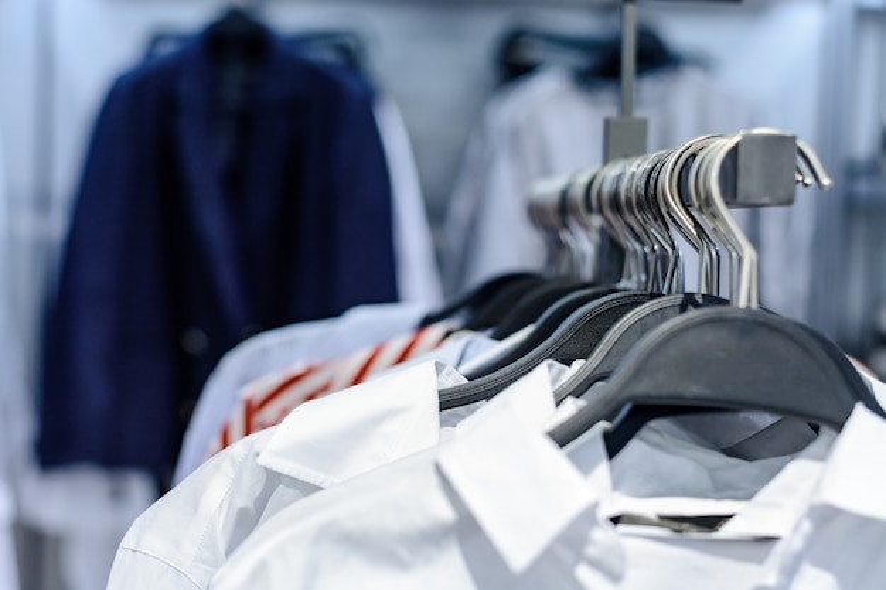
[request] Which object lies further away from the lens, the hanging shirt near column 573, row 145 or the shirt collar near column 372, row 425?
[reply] The hanging shirt, by depth.
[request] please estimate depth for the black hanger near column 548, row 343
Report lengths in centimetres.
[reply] Looks like 114.6 cm.
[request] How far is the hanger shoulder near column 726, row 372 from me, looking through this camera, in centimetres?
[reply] Looks like 101.4 cm.
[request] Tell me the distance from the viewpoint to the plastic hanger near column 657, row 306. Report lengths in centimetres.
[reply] The camera is 109.4 cm from the plastic hanger near column 657, row 306.
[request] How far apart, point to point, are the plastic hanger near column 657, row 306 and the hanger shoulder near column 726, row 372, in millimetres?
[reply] Around 95 mm.
